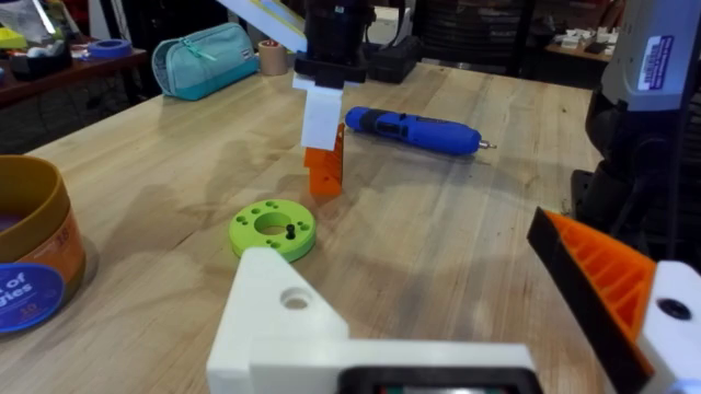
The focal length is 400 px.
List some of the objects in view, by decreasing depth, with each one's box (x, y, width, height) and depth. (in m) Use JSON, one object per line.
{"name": "black mesh chair", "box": [414, 0, 121, 77], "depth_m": 1.750}
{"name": "blue tape roll", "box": [88, 39, 45, 20], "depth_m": 1.428}
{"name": "brown tape roll", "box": [258, 39, 30, 37], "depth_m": 0.828}
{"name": "teal pencil case", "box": [152, 23, 106, 78], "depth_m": 0.711}
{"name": "blue electric screwdriver", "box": [345, 107, 151, 48], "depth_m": 0.565}
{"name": "green round disc", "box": [229, 199, 86, 64], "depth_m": 0.426}
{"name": "brown plastic container", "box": [0, 155, 85, 149], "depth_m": 0.379}

